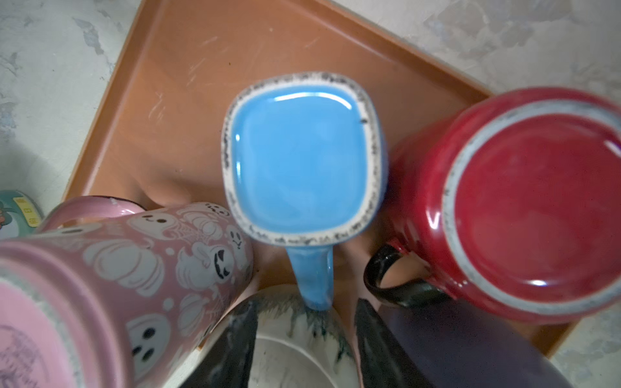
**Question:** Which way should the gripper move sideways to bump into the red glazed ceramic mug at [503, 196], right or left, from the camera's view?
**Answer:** right

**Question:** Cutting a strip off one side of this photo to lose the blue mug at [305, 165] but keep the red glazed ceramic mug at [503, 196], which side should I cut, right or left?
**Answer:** left

